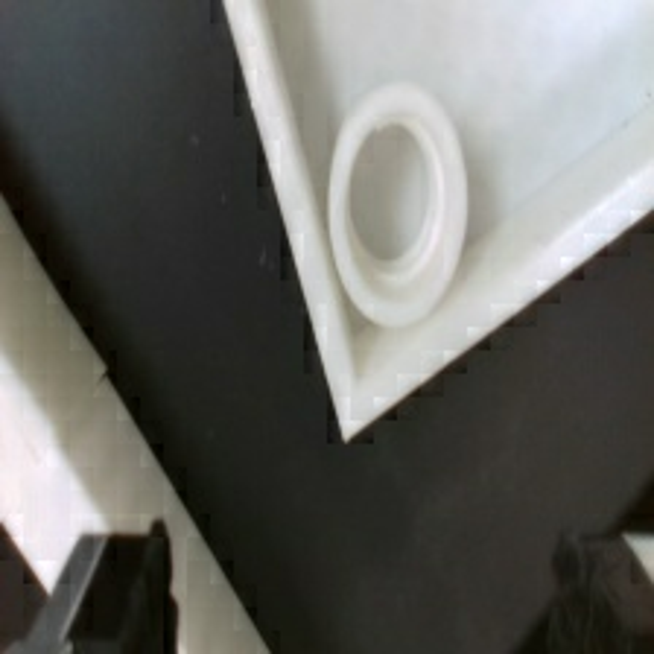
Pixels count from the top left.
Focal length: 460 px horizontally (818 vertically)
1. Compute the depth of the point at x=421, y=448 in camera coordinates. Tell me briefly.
I'd say 14.7 cm.
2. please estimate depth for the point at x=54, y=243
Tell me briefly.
Around 13.6 cm.
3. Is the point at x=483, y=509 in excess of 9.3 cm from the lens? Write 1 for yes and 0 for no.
1
